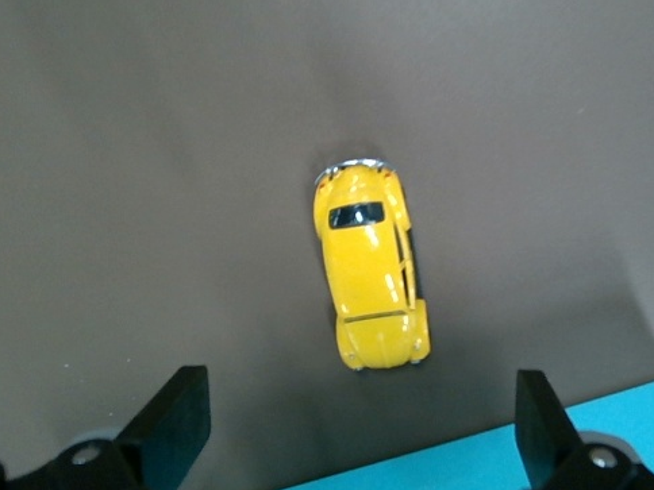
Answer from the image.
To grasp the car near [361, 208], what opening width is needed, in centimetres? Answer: 4 cm.
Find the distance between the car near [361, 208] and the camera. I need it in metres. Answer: 0.25 m.
